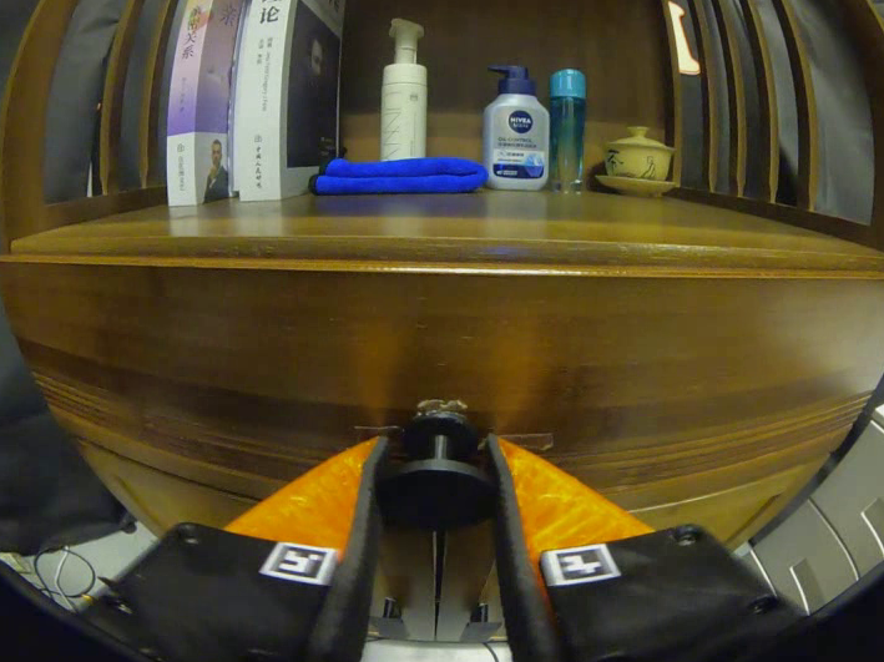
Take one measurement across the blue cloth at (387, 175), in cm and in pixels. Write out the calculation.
Actual size ≈ 13.2 cm
Edges: (313, 177), (485, 174)
Apparent size = √((485 - 313)² + (177 - 174)²) = 172 px
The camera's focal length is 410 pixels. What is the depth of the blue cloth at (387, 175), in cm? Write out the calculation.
Depth = focal length · actual size / apparent size = 410 · 13.2 / 172 = 31.5 cm
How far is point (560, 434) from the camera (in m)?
0.142
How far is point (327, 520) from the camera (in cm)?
8.4
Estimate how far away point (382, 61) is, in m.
0.406
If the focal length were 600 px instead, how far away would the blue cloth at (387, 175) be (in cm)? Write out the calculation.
Depth = focal length · actual size / apparent size = 600 · 13.2 / 172 = 46.0 cm
